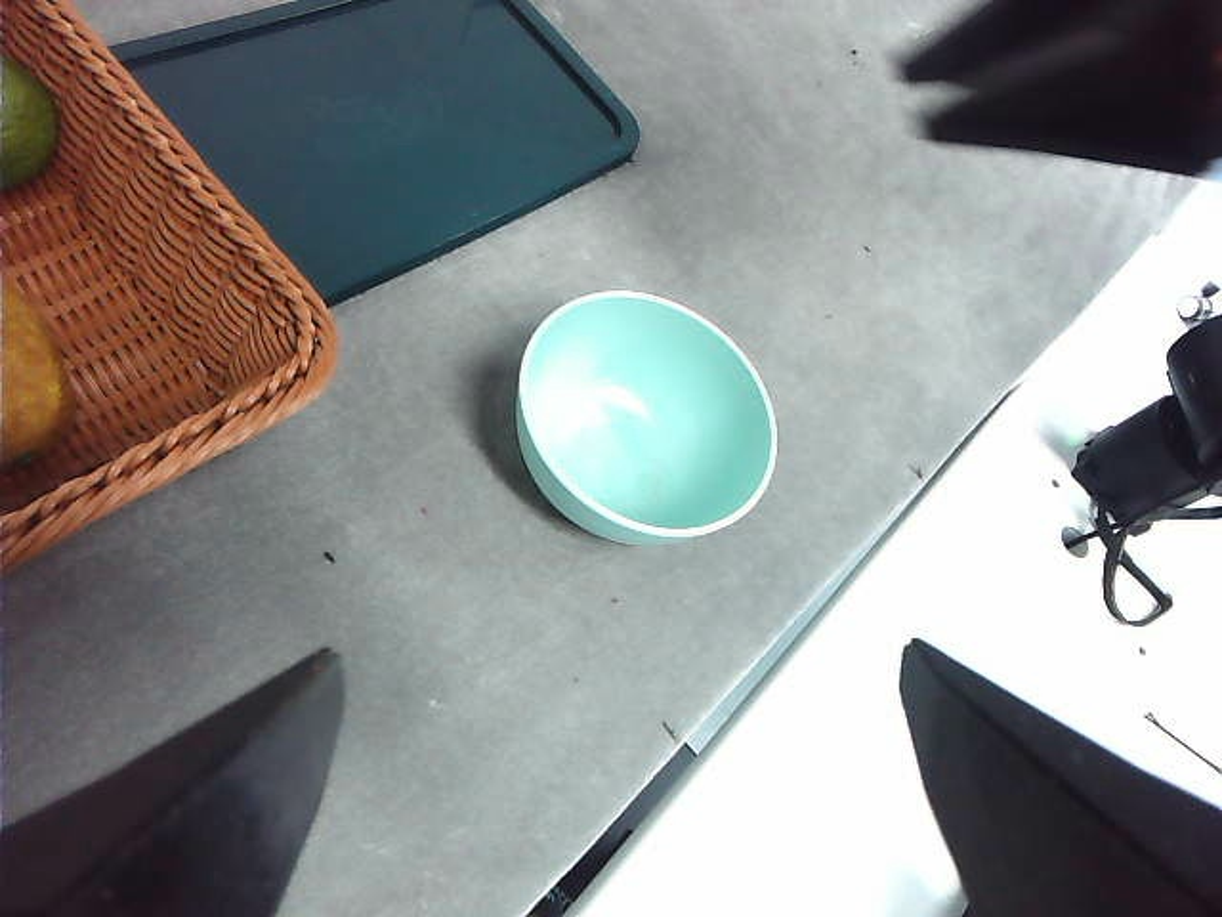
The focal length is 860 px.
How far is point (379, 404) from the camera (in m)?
0.387
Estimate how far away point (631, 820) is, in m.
0.350
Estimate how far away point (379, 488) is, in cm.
37.0
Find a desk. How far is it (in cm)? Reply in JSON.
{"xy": [841, 251], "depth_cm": 55.4}
